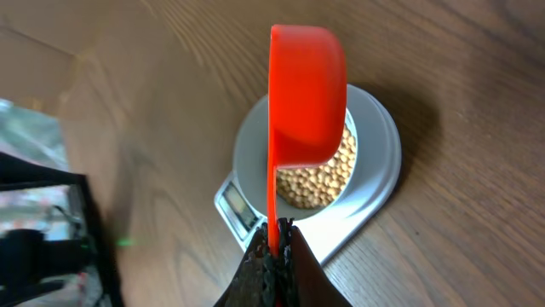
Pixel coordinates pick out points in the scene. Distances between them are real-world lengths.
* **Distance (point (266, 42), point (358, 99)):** 19.3 centimeters
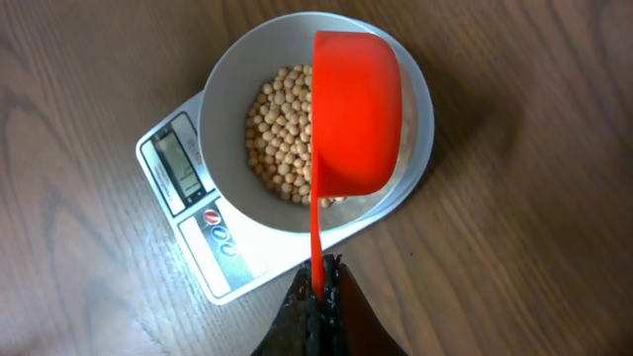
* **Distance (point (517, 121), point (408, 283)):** 14.1 centimeters
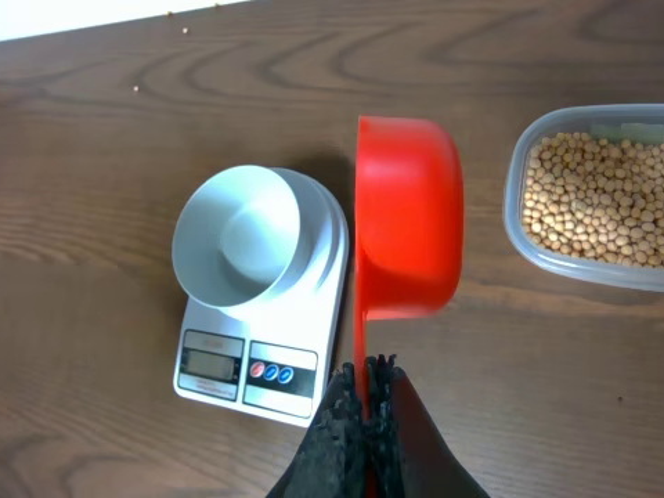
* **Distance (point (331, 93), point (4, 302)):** 47.8 centimeters
